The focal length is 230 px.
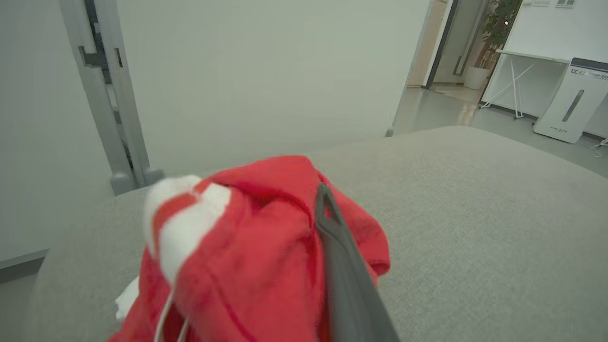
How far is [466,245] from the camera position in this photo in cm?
26.5

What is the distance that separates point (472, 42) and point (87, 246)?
17.298 ft

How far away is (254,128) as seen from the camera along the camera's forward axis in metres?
0.67

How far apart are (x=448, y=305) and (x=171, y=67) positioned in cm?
60.3

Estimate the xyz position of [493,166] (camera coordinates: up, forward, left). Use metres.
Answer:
(0.007, 0.475, -0.396)

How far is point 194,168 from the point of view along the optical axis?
0.62 meters

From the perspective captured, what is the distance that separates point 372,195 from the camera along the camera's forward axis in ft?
1.07

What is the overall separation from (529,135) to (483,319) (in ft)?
9.97

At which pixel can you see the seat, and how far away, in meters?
[474,214], 0.320 meters

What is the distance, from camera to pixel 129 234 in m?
0.24

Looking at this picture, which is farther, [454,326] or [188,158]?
[188,158]

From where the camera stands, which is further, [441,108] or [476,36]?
[476,36]

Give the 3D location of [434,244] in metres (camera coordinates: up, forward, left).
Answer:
(-0.084, 0.259, -0.147)

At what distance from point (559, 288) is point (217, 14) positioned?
2.280 feet

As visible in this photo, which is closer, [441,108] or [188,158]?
[188,158]

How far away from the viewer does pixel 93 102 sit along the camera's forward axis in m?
0.45

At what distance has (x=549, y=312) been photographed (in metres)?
0.20

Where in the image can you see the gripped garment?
(247, 247)

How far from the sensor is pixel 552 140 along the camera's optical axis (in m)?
2.24
